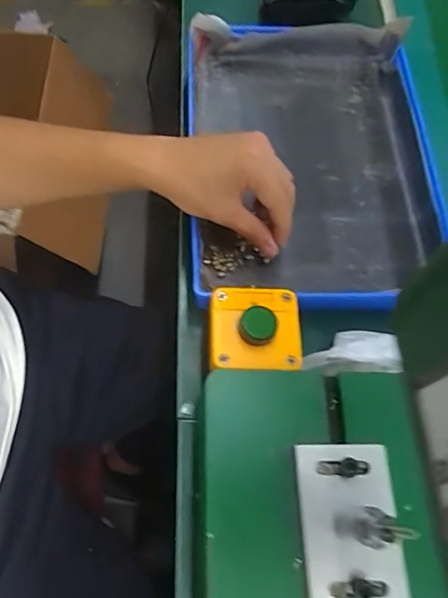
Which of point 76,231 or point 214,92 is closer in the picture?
point 214,92

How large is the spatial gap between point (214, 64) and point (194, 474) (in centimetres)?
44.1

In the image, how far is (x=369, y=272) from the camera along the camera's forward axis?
47.2cm

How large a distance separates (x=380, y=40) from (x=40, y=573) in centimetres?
68.1

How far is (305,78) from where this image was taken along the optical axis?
0.56 m

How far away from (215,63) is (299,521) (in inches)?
18.83

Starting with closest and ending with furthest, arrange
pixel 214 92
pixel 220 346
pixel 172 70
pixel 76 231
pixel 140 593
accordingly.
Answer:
pixel 220 346 → pixel 140 593 → pixel 214 92 → pixel 76 231 → pixel 172 70

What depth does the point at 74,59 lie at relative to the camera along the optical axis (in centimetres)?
110.1

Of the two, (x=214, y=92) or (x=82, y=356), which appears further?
(x=82, y=356)

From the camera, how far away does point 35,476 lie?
536 mm

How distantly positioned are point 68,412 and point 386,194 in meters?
0.43

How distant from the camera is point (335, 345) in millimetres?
417

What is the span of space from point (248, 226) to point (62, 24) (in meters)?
1.59

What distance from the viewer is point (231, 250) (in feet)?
1.49

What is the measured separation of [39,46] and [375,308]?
1038 mm

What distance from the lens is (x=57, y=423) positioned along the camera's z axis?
1.856ft

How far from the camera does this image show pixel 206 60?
1.749ft

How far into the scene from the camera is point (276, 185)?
0.39m

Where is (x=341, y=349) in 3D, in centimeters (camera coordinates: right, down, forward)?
(9.7, 4.2, 41.2)

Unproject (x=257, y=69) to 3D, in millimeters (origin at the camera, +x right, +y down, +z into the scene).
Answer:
(37, -260, 555)

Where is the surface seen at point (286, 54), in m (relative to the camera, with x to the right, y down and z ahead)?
(0.070, -0.279, 0.562)

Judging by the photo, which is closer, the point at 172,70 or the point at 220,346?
the point at 220,346

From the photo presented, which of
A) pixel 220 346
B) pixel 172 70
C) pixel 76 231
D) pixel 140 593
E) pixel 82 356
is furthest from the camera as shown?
pixel 172 70
